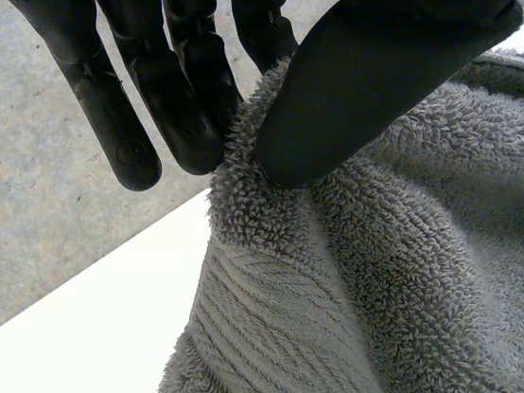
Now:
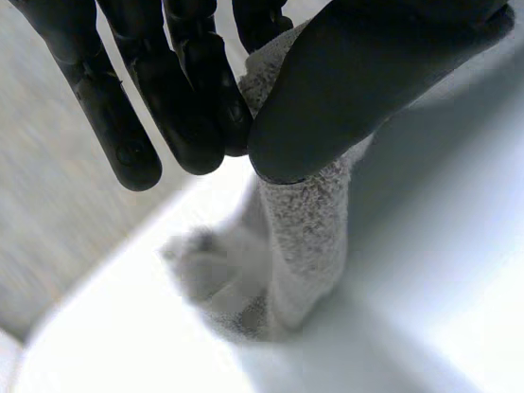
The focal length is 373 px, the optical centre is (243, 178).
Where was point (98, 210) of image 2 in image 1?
[12, 262]
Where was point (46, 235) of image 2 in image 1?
out of view
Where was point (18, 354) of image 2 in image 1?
out of view
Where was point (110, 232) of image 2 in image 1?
[20, 288]
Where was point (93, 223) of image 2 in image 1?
[2, 275]
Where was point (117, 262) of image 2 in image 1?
[17, 325]
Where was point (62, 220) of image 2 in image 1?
out of view
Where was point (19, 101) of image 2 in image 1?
out of view
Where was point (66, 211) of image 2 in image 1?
out of view
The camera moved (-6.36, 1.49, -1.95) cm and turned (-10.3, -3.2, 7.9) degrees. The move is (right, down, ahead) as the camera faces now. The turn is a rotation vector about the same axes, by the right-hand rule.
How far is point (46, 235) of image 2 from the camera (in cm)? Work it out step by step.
Same point in image 1: out of view, so can't triangulate
Estimated depth ~ 57.8 cm
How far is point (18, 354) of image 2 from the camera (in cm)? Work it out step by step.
Same point in image 1: out of view, so can't triangulate
Estimated depth ~ 54.9 cm
